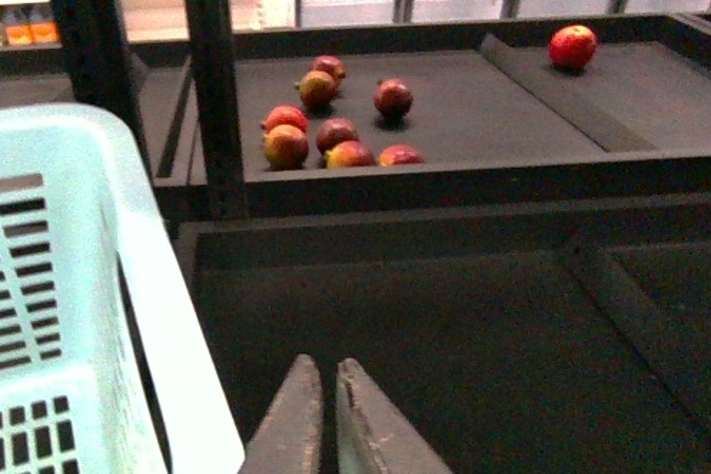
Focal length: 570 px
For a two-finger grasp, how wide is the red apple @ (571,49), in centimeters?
9.7 cm.

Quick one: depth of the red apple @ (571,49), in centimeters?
129.8 cm.

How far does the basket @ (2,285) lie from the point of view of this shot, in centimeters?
31.4 cm.

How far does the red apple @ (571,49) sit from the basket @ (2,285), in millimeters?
1373 mm.

